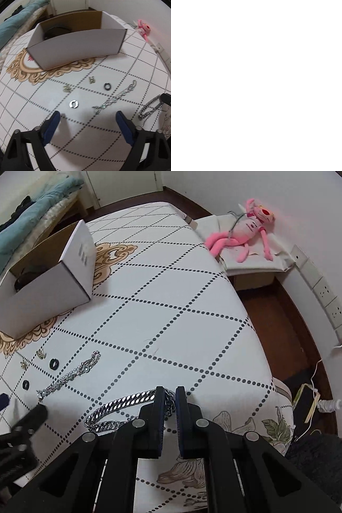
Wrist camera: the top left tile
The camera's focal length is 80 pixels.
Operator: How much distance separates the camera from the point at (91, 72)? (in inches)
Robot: roughly 6.1in
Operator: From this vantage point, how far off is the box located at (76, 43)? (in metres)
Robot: roughly 0.122m
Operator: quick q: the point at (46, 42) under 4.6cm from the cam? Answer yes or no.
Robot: no
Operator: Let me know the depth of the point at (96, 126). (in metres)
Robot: roughly 0.117m
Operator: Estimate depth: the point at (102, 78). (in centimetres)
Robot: roughly 14.8cm
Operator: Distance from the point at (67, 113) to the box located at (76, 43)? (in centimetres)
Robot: roughly 11.8cm
